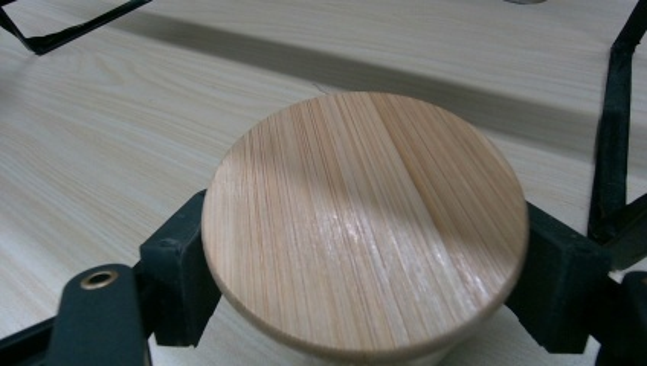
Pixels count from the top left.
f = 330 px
pixel [373, 25] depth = 299 mm
pixel [334, 182] distance from lens = 64 mm
depth of pixel [391, 292] = 50 mm
camera-nearest of pixel [337, 195] and pixel [493, 346] = pixel [337, 195]
closer to camera (pixel [571, 249] vs pixel [20, 249]) = pixel [571, 249]
camera depth of the round wooden lid at [365, 221] = 58 mm
